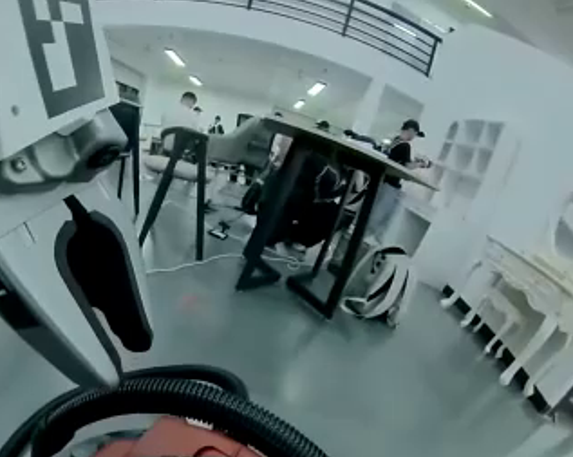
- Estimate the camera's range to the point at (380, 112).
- 4.96 m.
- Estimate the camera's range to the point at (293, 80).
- 5.91 m.
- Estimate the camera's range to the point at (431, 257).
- 3.03 m.
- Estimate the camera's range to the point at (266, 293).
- 1.36 m.
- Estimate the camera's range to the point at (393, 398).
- 1.01 m.
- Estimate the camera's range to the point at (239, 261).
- 1.62 m.
